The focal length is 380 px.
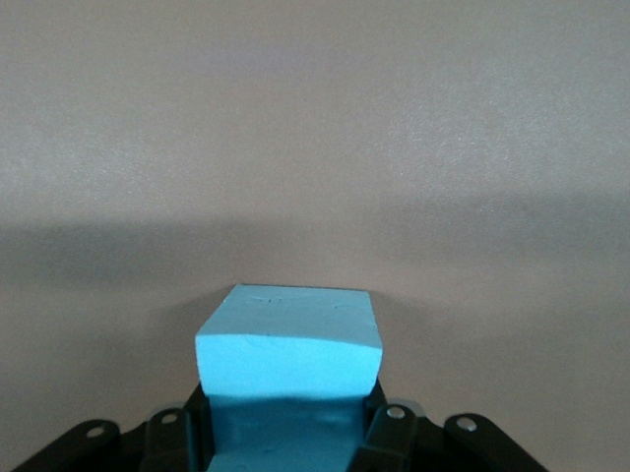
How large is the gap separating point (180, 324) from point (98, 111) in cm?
10.5

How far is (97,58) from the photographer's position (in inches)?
6.65

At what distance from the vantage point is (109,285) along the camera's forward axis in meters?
0.181

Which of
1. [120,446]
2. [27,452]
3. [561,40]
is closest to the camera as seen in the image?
[120,446]

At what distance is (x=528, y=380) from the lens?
0.185 metres

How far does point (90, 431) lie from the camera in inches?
4.06

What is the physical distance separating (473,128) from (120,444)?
0.588 feet

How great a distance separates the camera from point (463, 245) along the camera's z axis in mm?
178

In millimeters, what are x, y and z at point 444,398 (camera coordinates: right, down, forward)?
(62, 79, 186)

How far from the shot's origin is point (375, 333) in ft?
0.434

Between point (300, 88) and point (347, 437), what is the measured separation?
5.60 inches

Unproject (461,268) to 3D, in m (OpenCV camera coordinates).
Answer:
(0.068, 0.015, 0.179)

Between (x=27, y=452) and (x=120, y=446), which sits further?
(x=27, y=452)

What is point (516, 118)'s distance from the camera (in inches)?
6.75

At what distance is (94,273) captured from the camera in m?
0.180

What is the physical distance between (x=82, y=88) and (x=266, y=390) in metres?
0.155

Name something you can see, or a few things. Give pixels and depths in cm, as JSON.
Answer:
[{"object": "light blue block", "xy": [290, 359], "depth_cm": 12.3}]
